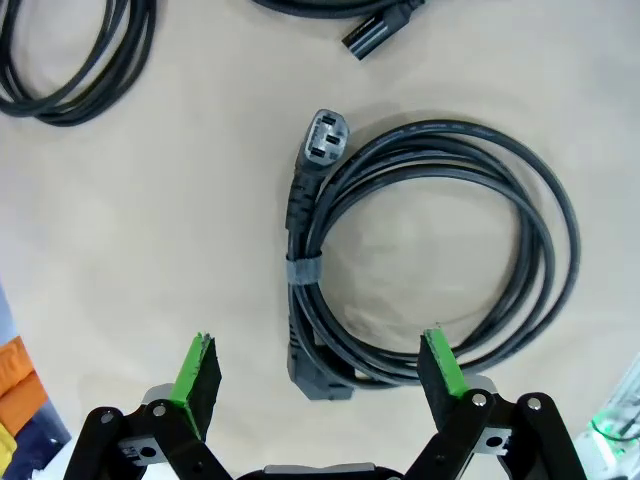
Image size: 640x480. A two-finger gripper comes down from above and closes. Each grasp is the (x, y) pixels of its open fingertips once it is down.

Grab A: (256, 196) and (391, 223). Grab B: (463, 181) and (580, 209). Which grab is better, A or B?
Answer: A

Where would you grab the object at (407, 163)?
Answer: [[276, 287], [354, 284]]

